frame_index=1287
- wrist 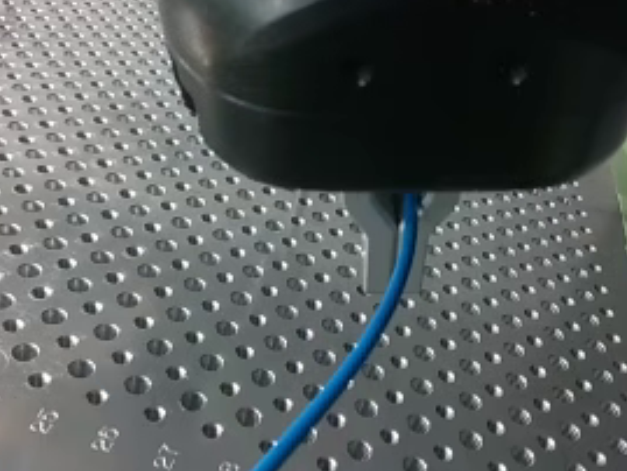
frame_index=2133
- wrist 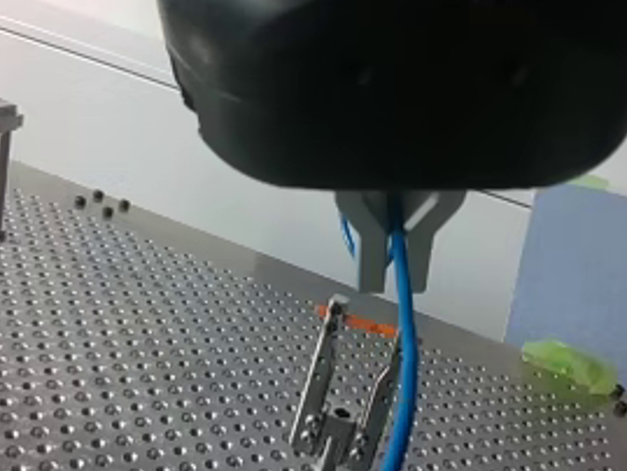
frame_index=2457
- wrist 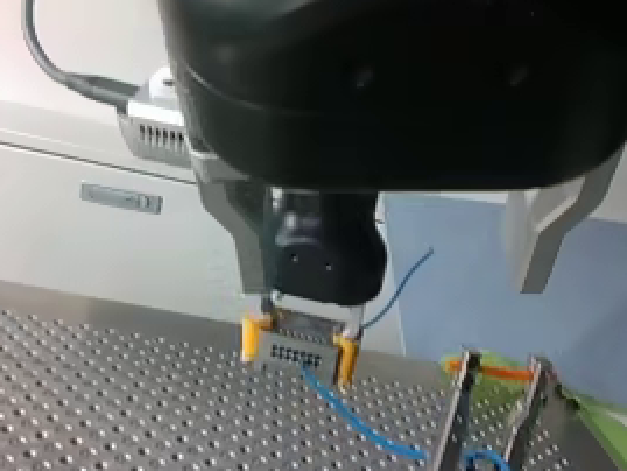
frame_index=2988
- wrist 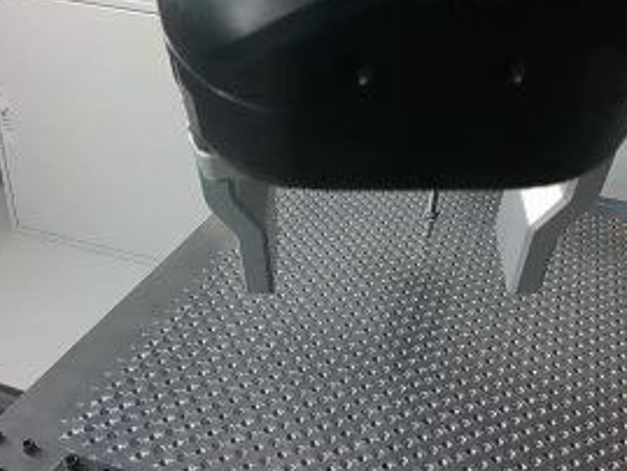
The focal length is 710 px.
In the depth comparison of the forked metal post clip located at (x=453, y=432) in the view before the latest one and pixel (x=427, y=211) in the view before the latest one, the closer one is the forked metal post clip located at (x=453, y=432) in the view before the latest one.
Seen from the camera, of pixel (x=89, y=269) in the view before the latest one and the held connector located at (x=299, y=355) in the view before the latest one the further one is pixel (x=89, y=269) in the view before the latest one.
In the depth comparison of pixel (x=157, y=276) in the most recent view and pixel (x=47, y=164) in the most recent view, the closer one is pixel (x=157, y=276) in the most recent view.
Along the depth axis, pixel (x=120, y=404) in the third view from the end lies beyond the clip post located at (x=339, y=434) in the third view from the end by 17 cm.
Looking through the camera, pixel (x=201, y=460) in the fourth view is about 54 cm away.
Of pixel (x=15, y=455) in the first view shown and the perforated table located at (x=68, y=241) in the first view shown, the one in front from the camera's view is pixel (x=15, y=455) in the first view shown.
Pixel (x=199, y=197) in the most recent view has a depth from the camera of 180 cm.
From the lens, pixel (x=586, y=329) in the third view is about 85 cm away.
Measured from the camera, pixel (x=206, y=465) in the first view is 22 cm away.
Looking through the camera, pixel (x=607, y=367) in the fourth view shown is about 67 cm away.
